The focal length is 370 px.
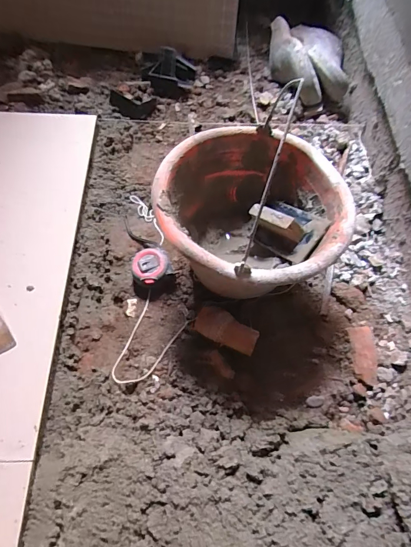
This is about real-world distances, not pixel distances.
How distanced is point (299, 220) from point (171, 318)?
237mm

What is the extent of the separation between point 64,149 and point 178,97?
30.4 cm

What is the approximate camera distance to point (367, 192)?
67.3 cm

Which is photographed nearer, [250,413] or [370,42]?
[250,413]

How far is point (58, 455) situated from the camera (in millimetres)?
431

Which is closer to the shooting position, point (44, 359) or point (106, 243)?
point (44, 359)

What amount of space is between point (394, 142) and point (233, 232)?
0.302 metres

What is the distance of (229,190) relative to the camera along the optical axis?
1.922 feet

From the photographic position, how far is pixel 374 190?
66.6cm

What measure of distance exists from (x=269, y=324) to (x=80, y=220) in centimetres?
35.2

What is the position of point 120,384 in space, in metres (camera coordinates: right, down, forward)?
(-0.117, 0.152, 0.506)

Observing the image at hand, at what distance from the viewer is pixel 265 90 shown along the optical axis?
0.803 m

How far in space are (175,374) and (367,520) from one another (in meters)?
0.282

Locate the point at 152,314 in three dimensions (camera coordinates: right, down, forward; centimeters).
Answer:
(-8.1, 6.2, 56.4)

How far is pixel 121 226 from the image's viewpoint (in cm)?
62.8

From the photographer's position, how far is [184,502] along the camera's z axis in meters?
0.417

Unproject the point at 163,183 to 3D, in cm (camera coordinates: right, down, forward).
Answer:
(-5.3, -11.5, 47.1)

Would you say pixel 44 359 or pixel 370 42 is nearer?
pixel 44 359

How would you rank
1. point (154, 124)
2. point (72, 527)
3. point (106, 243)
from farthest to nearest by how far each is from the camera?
point (154, 124) → point (106, 243) → point (72, 527)

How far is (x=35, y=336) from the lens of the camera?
500mm

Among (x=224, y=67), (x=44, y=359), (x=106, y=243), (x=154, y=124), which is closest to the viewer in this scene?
(x=44, y=359)

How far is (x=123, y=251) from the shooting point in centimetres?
60.5

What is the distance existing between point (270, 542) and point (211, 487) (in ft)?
0.269
